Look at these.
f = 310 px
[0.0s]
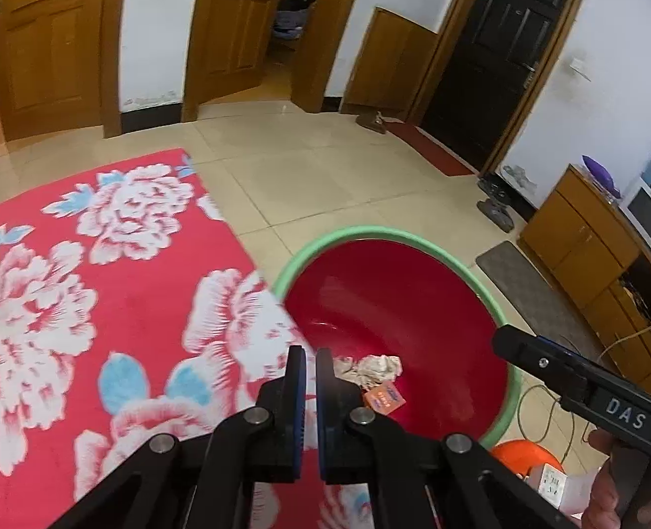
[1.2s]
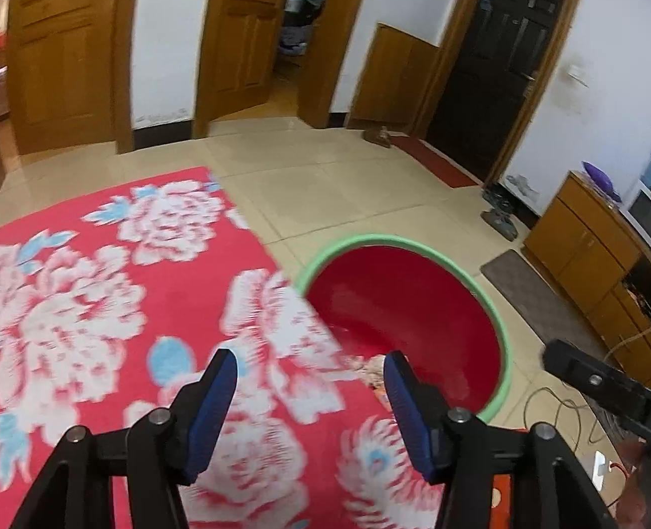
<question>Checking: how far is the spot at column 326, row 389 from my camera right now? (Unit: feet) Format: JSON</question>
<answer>{"answer_ft": 0.7}</answer>
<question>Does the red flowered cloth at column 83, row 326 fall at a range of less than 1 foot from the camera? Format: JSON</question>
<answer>{"answer": true}</answer>
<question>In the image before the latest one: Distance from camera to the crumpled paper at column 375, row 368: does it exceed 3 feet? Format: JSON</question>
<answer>{"answer": false}</answer>
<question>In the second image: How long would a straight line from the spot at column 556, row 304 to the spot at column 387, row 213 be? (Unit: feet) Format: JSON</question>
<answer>{"answer_ft": 3.5}</answer>
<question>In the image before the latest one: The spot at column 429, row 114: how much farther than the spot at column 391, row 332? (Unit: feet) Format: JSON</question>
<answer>{"answer_ft": 6.5}</answer>
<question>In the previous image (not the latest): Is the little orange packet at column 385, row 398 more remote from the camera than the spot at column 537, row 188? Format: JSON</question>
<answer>{"answer": false}</answer>
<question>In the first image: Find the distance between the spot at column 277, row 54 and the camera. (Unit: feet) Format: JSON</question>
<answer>{"answer_ft": 9.1}</answer>
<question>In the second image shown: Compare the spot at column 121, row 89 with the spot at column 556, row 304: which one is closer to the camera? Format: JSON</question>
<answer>{"answer": "spot at column 121, row 89"}</answer>
